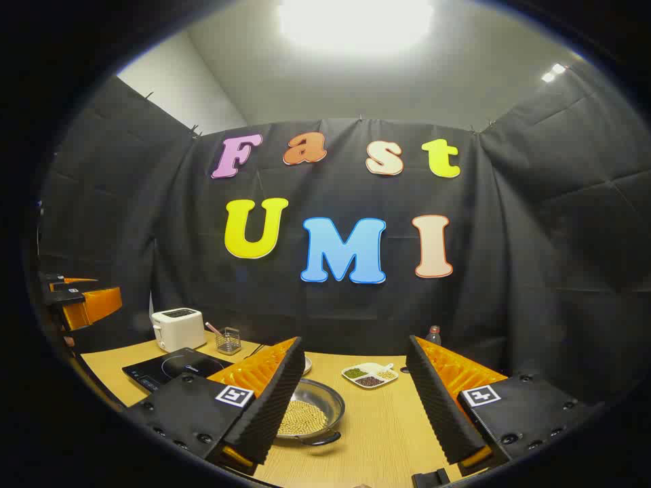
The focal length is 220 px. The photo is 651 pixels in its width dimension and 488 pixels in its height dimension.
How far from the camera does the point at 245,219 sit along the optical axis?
102.9 cm

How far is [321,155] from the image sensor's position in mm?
1073

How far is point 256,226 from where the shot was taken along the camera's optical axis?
1019 millimetres

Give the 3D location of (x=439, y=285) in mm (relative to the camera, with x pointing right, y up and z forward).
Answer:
(484, -201, 829)

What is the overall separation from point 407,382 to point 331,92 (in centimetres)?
290.8

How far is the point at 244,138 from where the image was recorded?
1176 mm

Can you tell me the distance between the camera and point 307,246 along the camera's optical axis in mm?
963

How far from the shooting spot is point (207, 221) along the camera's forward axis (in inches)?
41.67

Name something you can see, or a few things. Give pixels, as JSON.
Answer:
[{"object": "wooden table", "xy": [389, 421]}, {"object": "pot", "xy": [311, 413]}]

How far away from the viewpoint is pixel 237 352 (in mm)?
736

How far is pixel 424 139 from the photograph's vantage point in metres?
1.018

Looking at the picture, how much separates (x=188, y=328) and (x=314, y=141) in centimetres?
119.3

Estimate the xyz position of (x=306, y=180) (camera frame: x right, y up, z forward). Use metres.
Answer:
(-0.099, 0.356, 1.042)

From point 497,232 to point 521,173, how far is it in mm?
348

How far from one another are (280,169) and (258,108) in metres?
2.079

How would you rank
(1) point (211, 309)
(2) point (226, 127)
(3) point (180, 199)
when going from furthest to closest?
1. (2) point (226, 127)
2. (3) point (180, 199)
3. (1) point (211, 309)

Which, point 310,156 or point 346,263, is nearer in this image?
point 346,263
